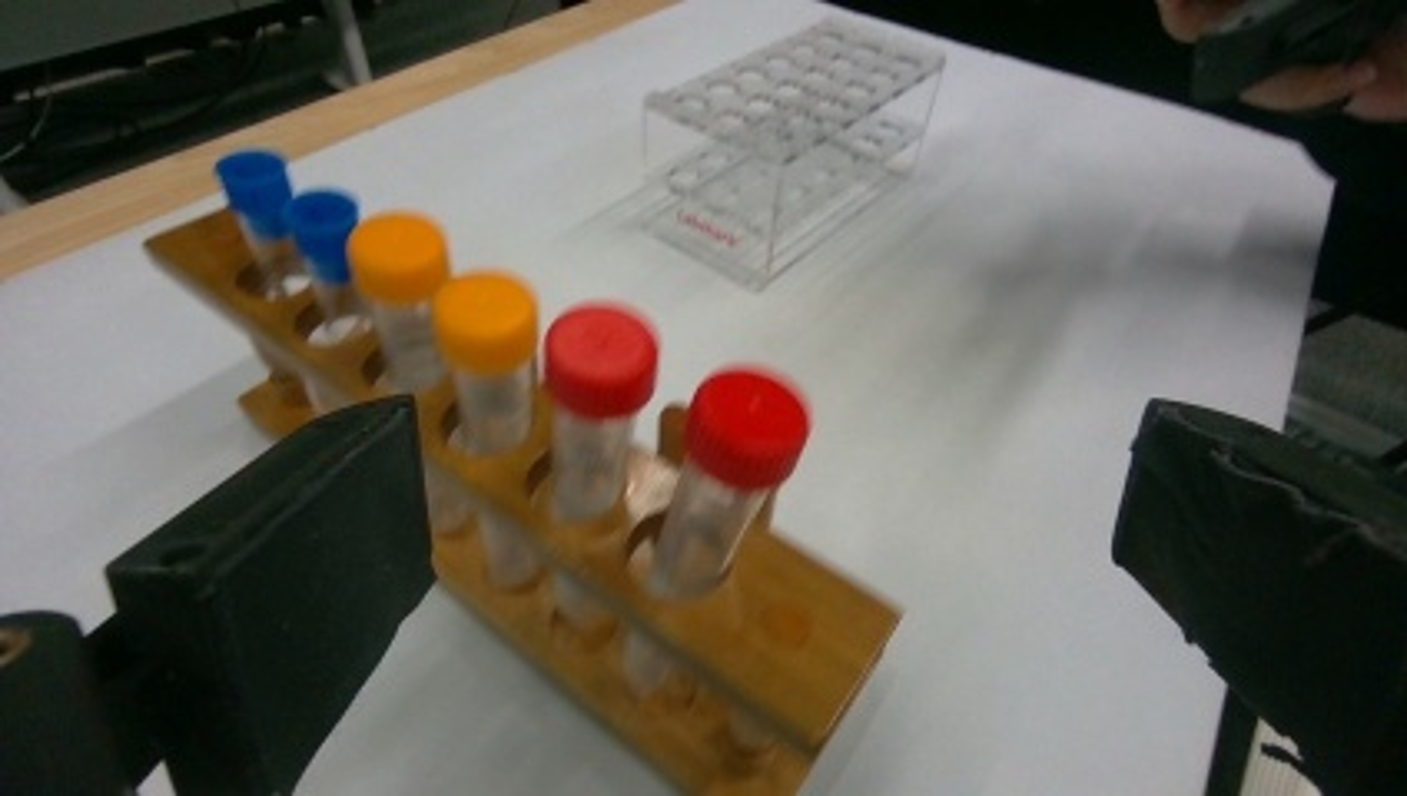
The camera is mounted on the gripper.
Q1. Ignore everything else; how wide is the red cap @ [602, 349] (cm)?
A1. roughly 1.9 cm

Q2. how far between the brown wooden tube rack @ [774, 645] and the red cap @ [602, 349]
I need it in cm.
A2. roughly 6.7 cm

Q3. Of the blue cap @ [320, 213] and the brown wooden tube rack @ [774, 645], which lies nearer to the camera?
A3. the brown wooden tube rack

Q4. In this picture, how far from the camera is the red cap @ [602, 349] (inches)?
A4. roughly 5.0 in

